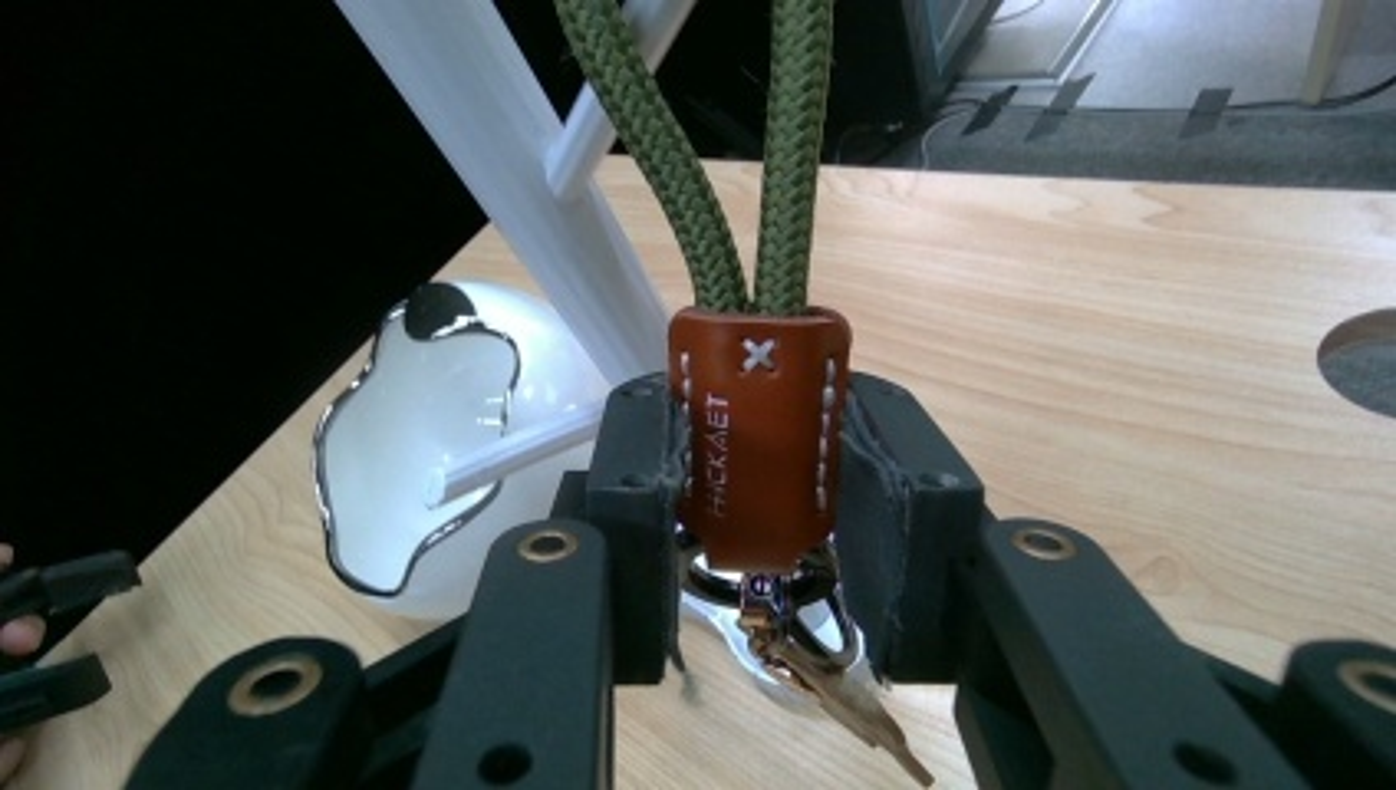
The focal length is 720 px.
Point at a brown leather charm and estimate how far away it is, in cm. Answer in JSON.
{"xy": [758, 367], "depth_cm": 8.1}
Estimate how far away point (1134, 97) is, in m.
1.30
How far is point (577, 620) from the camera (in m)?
0.06
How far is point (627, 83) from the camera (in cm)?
7.9
